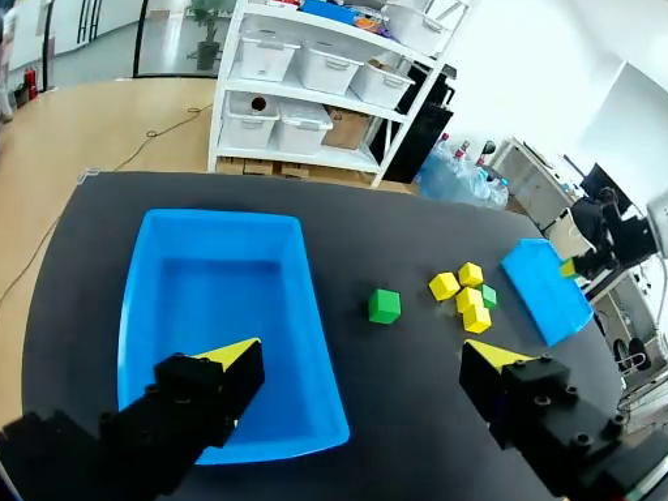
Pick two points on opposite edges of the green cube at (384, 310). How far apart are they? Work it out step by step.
Actual span ≈ 4.2 cm
Edges: (384, 290), (384, 324)
Span in the image = 324 − 290 = 34 px
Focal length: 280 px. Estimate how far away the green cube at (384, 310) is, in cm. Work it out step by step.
Depth = focal length × actual span ÷ span in the image = 280 × 4.2 ÷ 34 = 34.6 cm
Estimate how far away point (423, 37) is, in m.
1.155
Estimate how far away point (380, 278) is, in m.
0.378
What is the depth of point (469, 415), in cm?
28.1
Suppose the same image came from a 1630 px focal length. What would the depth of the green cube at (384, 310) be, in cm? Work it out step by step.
Depth = focal length × actual span ÷ span in the image = 1630 × 4.2 ÷ 34 = 201.4 cm
